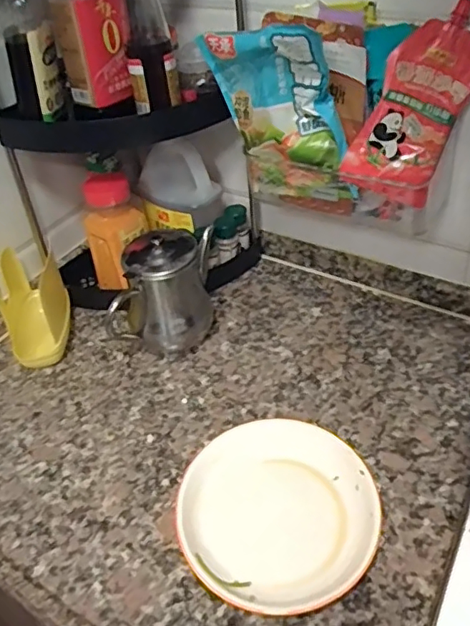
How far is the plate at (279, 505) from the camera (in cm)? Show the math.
Endpoints: (175, 517), (382, 517)
Physical size: about 21.0 cm
Size in pixels = 382 - 175 = 207 px
Focal length: about 570 px
Distance from the camera = focal length * physical size / size in pixels = 570 * 21.0 / 207 = 57.8 cm
